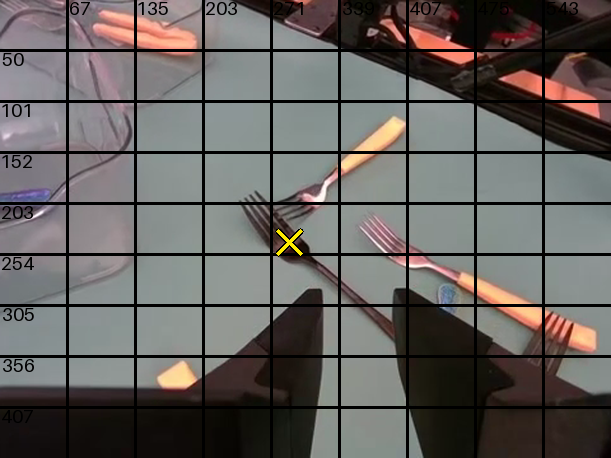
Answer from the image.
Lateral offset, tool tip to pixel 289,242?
Left: 3 cm.
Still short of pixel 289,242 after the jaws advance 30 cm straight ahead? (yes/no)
No.
